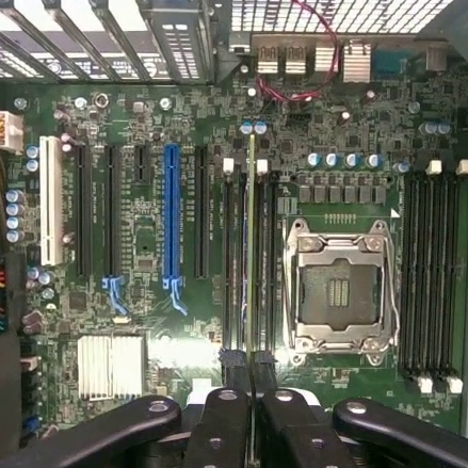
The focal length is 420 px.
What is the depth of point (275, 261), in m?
0.291
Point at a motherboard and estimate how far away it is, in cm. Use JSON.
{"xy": [195, 222], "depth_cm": 28.9}
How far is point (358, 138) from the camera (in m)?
0.288
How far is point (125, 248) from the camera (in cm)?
29.2
